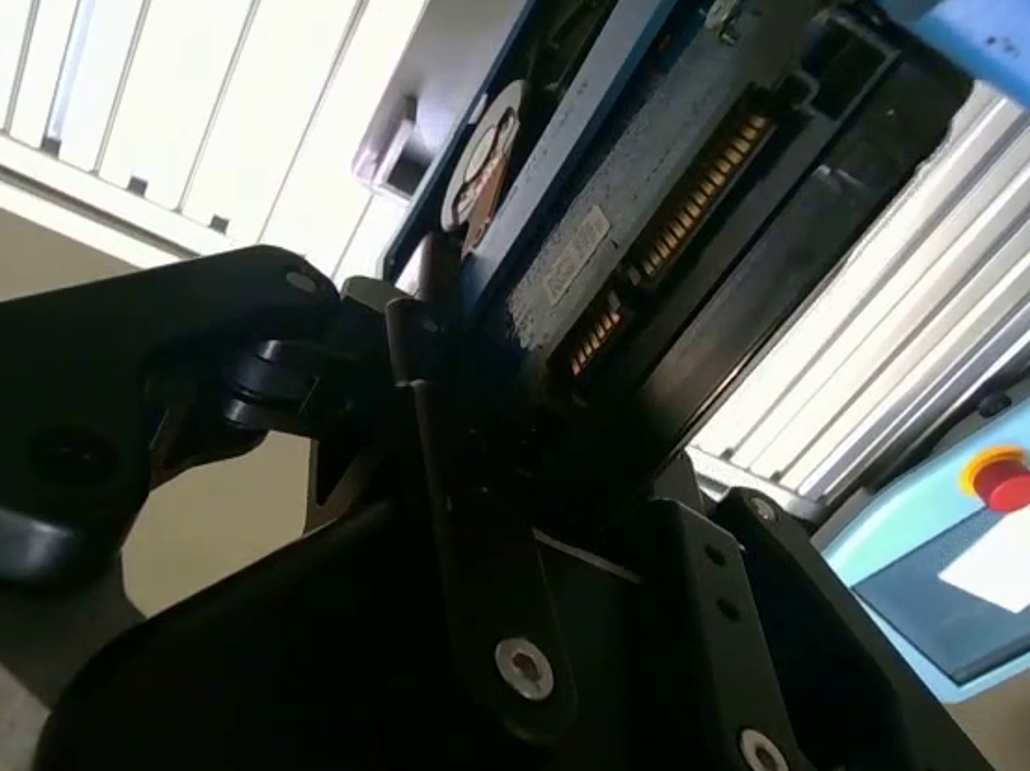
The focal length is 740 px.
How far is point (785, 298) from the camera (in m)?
0.092
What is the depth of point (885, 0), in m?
0.083
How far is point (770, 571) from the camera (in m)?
0.110
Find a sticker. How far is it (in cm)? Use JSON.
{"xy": [594, 227], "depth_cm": 11.3}
